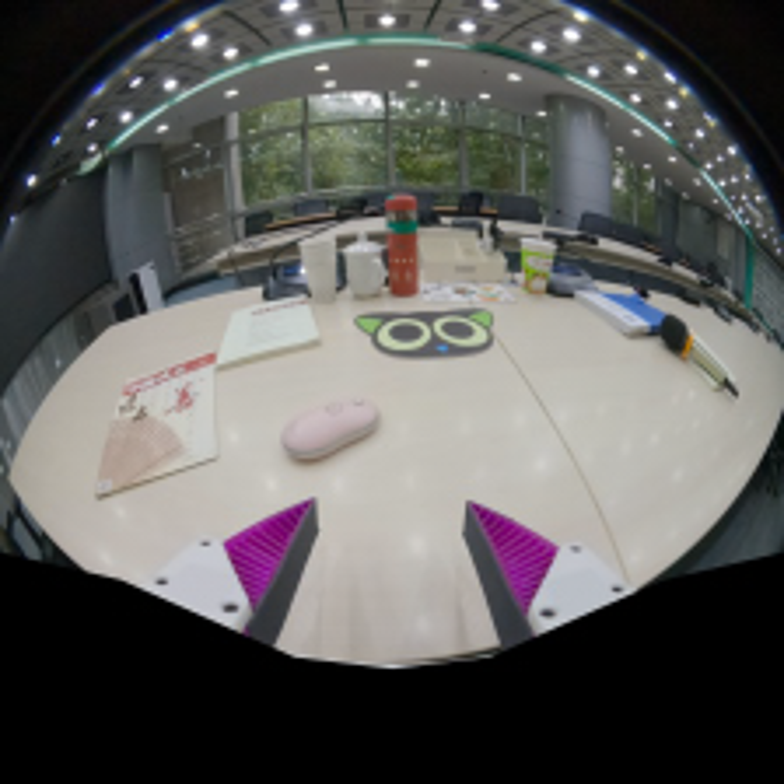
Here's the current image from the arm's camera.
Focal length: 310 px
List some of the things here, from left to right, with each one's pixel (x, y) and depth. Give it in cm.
- black office chair: [257, 222]; 384.8 cm
- white notebook: [288, 323]; 53.5 cm
- white cup: [316, 257]; 56.7 cm
- black office chair: [358, 204]; 250.8 cm
- white teapot: [365, 264]; 58.8 cm
- red thermos bottle: [400, 211]; 53.8 cm
- cat face mat: [435, 330]; 50.3 cm
- beige box: [446, 257]; 72.8 cm
- black office chair: [470, 201]; 261.4 cm
- black office chair: [509, 208]; 279.4 cm
- black office chair: [593, 222]; 268.8 cm

